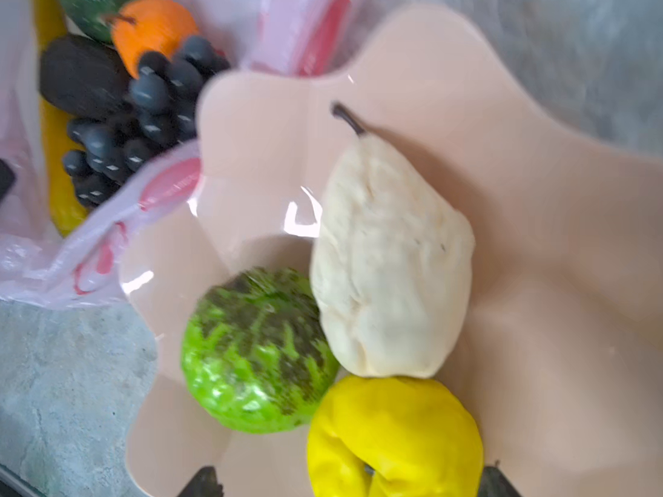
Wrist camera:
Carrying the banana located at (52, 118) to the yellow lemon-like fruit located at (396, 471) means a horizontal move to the right in the frame.
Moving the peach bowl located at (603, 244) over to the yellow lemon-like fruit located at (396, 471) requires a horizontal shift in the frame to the left.
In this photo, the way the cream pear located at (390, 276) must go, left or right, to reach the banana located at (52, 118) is left.
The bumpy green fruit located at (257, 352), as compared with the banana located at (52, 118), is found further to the right in the image.
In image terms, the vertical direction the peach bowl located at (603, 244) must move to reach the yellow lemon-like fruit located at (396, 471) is down.
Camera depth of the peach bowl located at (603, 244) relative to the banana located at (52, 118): closer.
